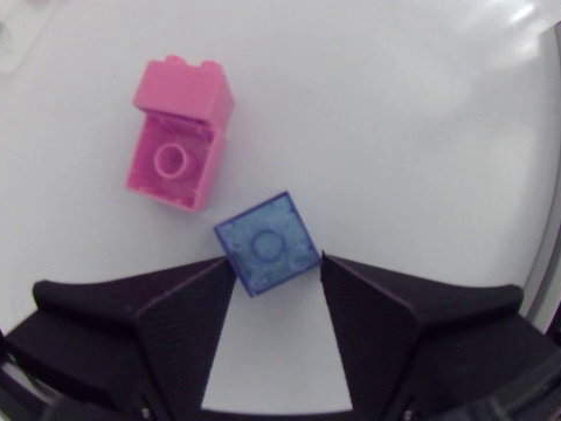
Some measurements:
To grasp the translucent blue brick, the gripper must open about 31 mm.
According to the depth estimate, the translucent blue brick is 98 mm from the camera.
